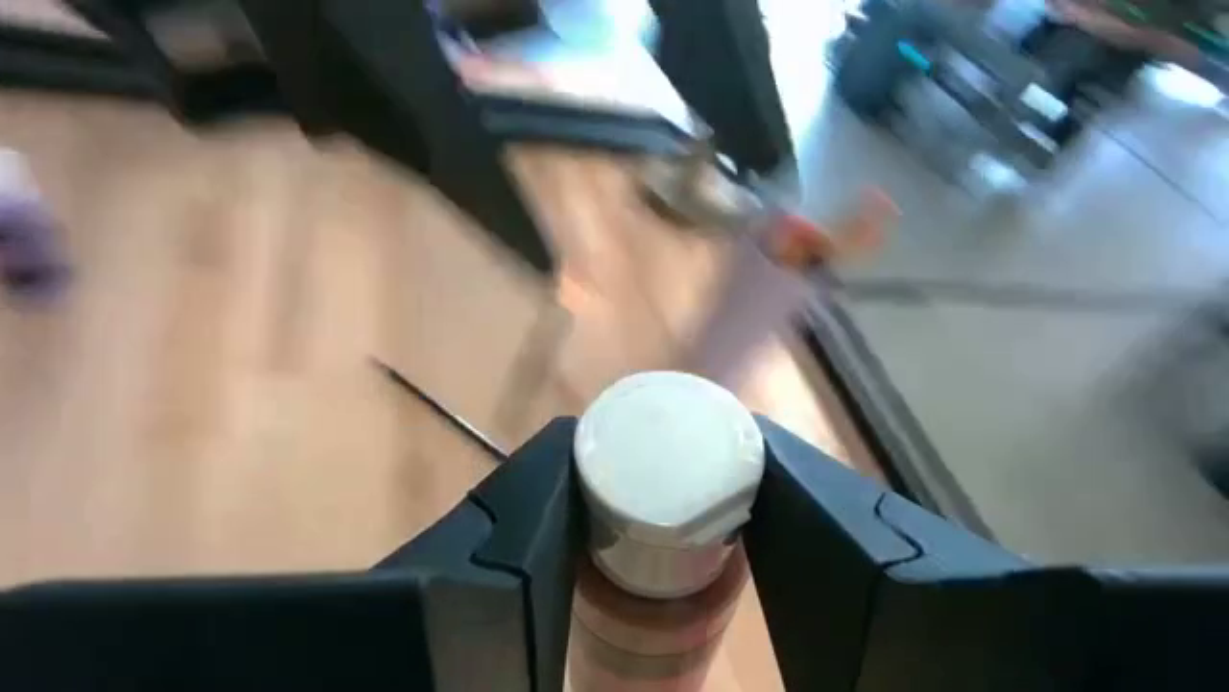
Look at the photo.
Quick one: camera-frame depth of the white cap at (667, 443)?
roughly 87 millimeters
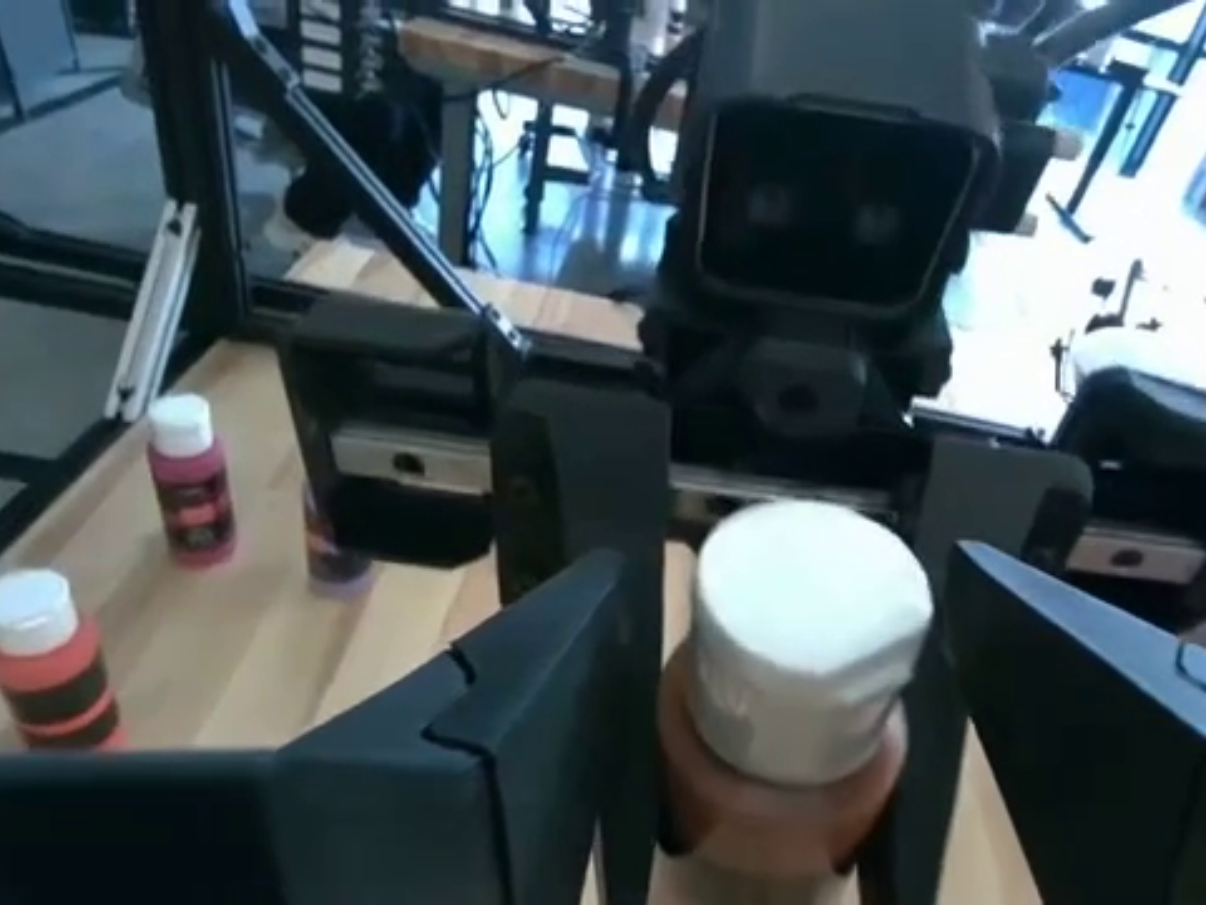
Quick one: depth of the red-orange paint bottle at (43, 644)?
roughly 314 millimeters
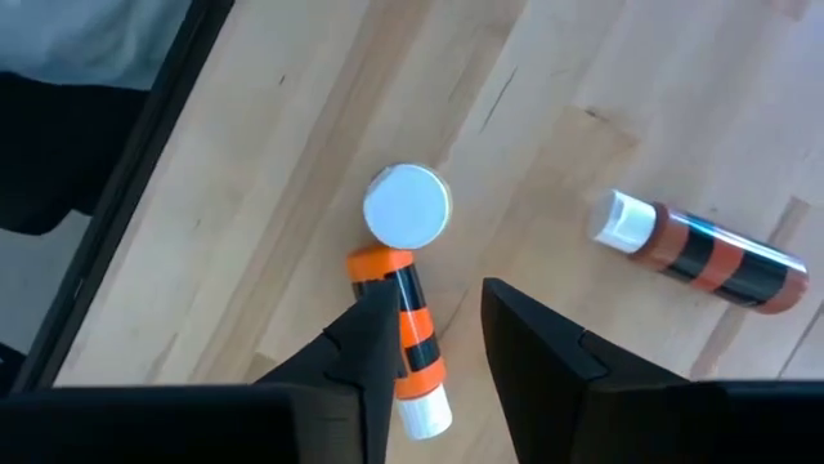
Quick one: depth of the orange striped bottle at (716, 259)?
roughly 197 millimeters
